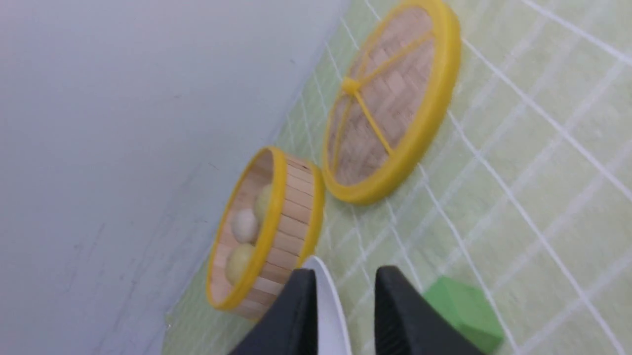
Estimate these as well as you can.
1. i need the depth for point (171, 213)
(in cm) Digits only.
93.4
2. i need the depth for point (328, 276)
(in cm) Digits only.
42.0
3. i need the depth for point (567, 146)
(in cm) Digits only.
26.4
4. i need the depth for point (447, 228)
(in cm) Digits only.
33.3
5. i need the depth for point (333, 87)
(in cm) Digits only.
65.8
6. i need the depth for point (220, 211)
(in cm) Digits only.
94.5
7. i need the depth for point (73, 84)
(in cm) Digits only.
74.5
